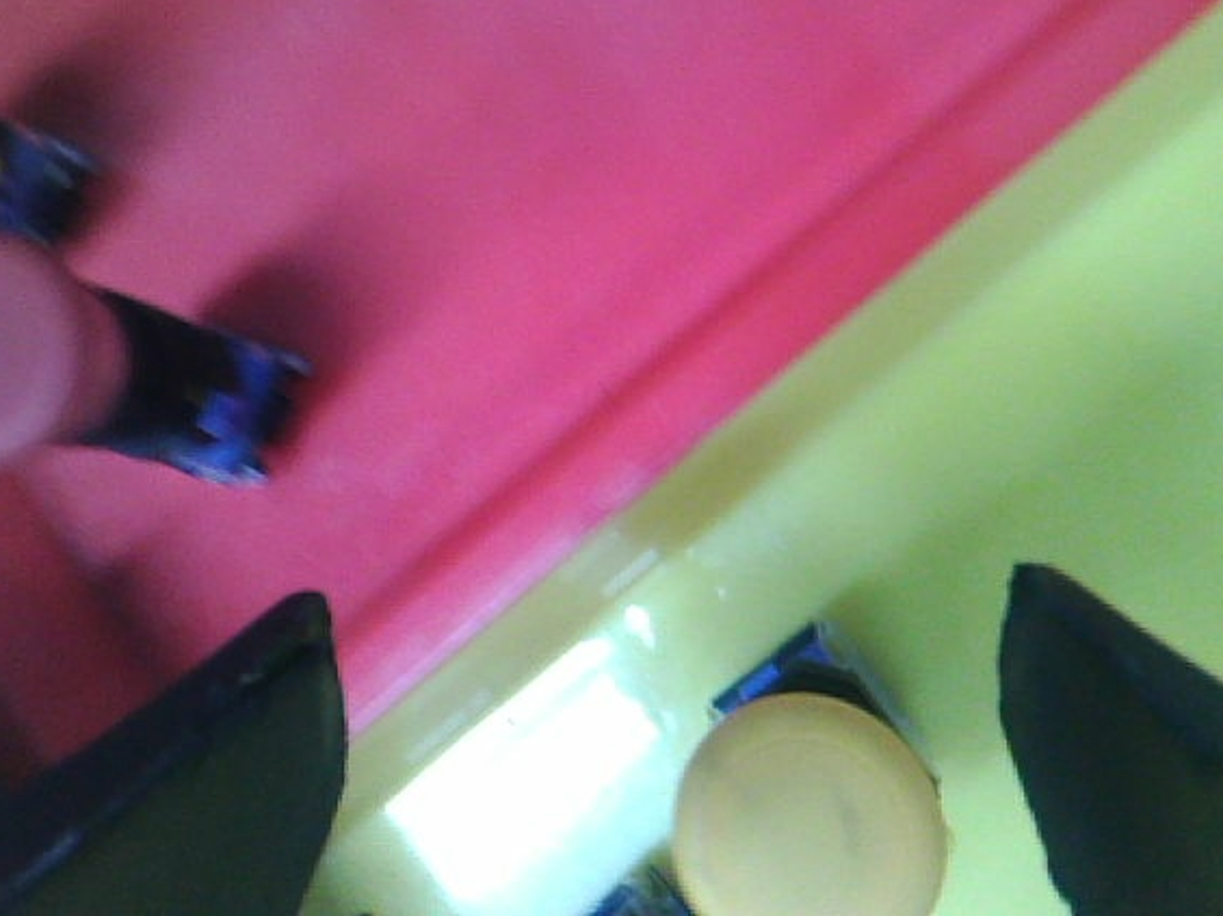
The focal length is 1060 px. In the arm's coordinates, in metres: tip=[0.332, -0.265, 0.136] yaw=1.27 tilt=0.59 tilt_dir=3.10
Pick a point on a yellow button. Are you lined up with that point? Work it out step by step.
Yellow button: at (808, 808)
Going straight down, the gripper lands at: (777, 632)
Offset right in the picture ≈ 0.010 m
Offset up in the picture ≈ -0.022 m
Picture right, in the arm's axes = (cos(yaw), sin(yaw)) = (cos(1.27), sin(1.27)) = (0.296, 0.955)
Picture up, in the arm's axes = (-sin(yaw), cos(yaw)) = (-0.955, 0.296)
Move = offset right × picture right + offset up × picture up = 0.010 × (0.296, 0.955) + (-0.022) × (-0.955, 0.296) = (0.024, 0.003) m
Target = tip + move = (0.332, -0.265) + (0.024, 0.003) = (0.356, -0.262) m
Distance to move = √(0.024² + 0.003²) = 0.024 m
Lined up (within 0.02 m)? 0.024 ≥ 0.02, so no
